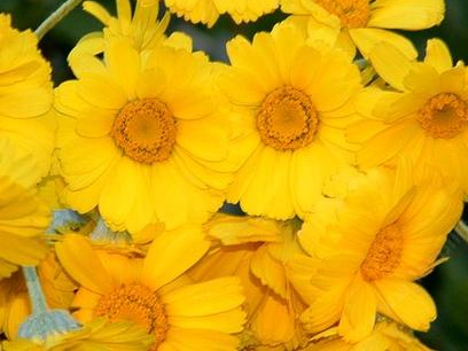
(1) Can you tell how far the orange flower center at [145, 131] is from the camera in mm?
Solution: ~432mm.
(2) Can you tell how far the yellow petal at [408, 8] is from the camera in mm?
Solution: ~461mm.
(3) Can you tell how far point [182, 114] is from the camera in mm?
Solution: ~432mm.
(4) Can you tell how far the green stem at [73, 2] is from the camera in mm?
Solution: ~431mm.
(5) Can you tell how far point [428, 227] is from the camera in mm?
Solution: ~429mm.
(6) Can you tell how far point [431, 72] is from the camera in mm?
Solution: ~427mm.
